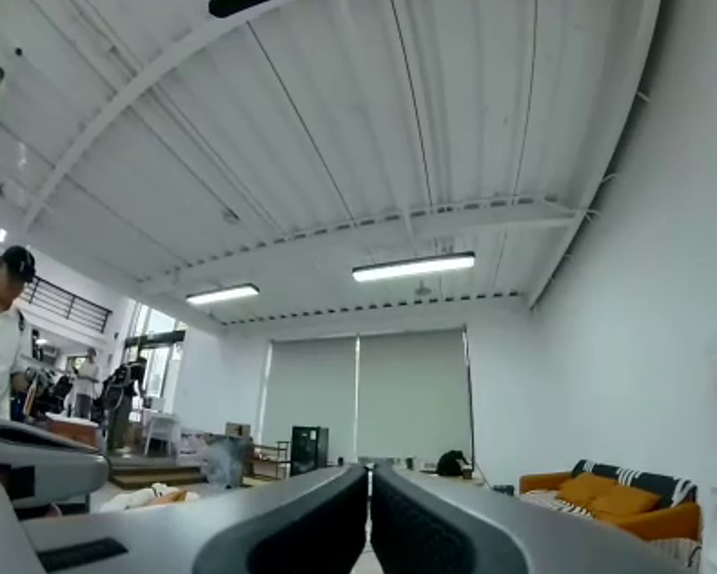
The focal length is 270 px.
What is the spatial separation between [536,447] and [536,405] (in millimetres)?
552

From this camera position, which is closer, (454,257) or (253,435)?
(454,257)

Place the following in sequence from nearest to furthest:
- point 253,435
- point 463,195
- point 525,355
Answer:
point 463,195
point 525,355
point 253,435

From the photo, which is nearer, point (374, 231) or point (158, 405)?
point (374, 231)

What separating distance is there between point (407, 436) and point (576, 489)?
2330 mm

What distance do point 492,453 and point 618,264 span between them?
2.708 m

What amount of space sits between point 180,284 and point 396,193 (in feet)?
9.555

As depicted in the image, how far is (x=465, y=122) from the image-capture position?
1.599 meters

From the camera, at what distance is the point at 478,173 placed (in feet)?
6.368

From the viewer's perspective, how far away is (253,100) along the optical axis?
1.547m

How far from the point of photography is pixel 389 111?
1607mm

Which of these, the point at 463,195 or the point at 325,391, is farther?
the point at 325,391

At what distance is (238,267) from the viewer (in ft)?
9.775

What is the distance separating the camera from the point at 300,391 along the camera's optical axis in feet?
13.728

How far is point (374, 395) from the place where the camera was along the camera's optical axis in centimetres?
381.4

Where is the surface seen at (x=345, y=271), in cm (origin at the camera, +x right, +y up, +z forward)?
(-15.1, 18.5, 326.8)

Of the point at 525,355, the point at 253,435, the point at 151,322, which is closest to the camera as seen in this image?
the point at 525,355

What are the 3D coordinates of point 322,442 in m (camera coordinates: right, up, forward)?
(-0.487, -1.942, 3.089)

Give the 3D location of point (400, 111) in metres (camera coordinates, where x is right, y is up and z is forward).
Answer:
(0.242, 1.099, 1.597)

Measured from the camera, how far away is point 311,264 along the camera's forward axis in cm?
315.8

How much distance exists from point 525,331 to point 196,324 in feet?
17.196

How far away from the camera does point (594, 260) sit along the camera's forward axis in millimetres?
1921

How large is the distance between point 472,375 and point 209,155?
3779 mm
